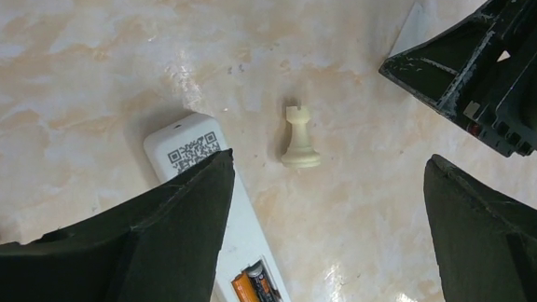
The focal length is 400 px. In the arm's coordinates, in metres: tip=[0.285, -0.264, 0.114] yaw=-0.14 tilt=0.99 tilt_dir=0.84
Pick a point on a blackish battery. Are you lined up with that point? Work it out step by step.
Blackish battery: pixel (256, 273)
Where the gripper would land if lowered vertically: (225, 138)
Error right in the image: about 0.020 m
Error up in the image: about -0.083 m
Image right, in the arm's axes = (cos(yaw), sin(yaw)) = (cos(-0.14), sin(-0.14)) = (0.990, -0.140)
Image up, in the arm's axes = (-sin(yaw), cos(yaw)) = (0.140, 0.990)
Move = error right * image right + error up * image up = 0.020 * (0.990, -0.140) + (-0.083) * (0.140, 0.990) = (0.008, -0.085) m
Goal = tip + move = (0.285, -0.264) + (0.008, -0.085) = (0.293, -0.349) m
Length of the move = sqrt(0.008^2 + (-0.085)^2) = 0.085 m
Lined up (within 0.02 m)? 0.085 >= 0.02, so no
